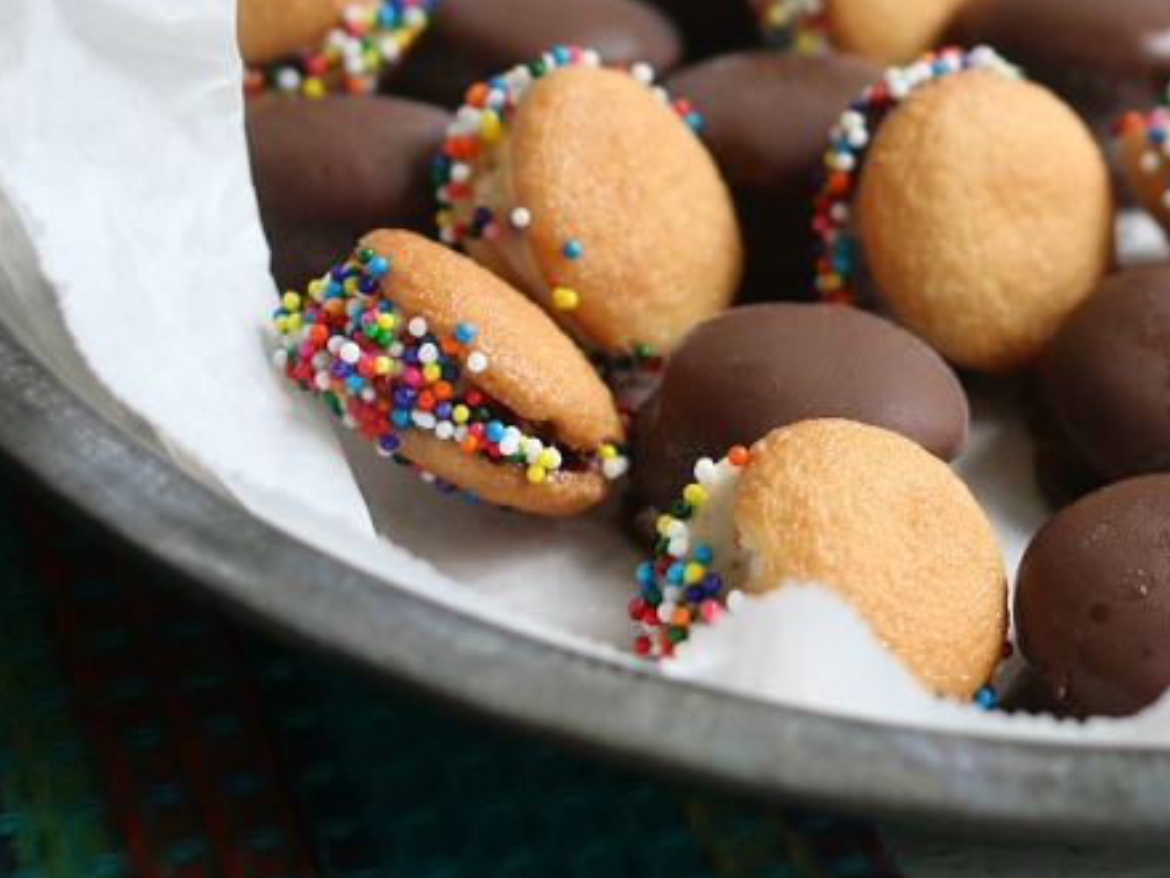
1. Check the length of the chocolate-dipped cookie at (836,546). Give it in cm. Tell me briefly.
Somewhere around 3.7 cm.
